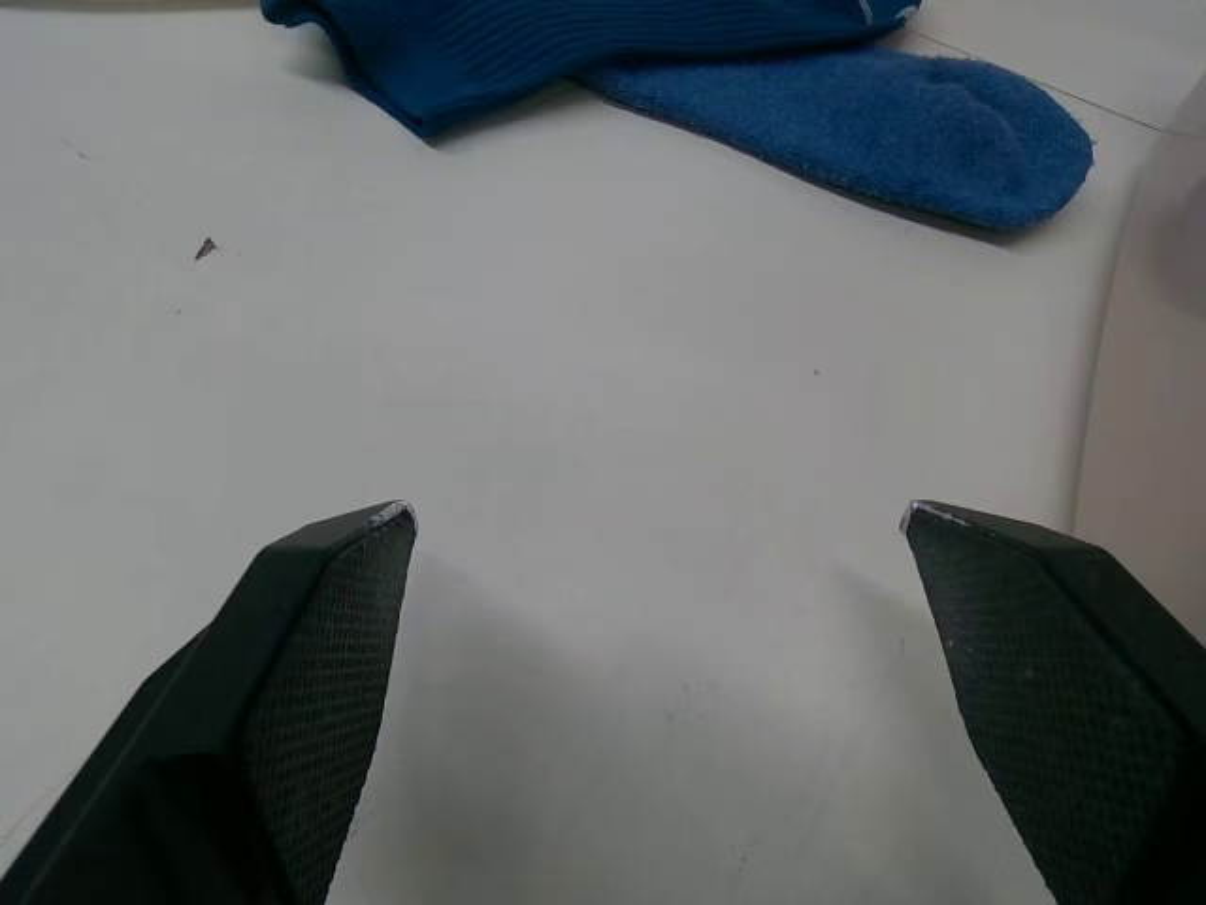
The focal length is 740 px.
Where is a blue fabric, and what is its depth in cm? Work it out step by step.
Location: (956, 140)
Endpoints: (678, 64), (1086, 172)
Size in the image = sqrt((1086 - 678)^2 + (172 - 64)^2) = 422 px
Real size: about 11.6 cm
Distance from the camera = focal length * real size / size in the image = 740 * 11.6 / 422 = 20.3 cm
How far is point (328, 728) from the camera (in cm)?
7.1
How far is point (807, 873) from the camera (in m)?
0.103
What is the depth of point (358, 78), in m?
0.200
